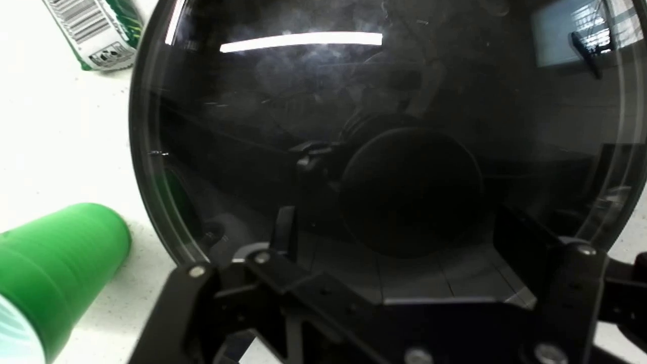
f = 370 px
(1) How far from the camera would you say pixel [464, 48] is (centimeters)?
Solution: Depth: 23.9 centimeters.
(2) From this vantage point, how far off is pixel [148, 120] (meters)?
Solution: Depth: 0.204 meters.
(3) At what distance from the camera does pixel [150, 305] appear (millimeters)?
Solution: About 311 millimeters.
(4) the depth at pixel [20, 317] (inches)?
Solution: It's 6.7 inches away.
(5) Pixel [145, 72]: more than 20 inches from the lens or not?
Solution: Nope
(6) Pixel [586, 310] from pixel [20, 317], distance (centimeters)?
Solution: roughly 22.1 centimeters
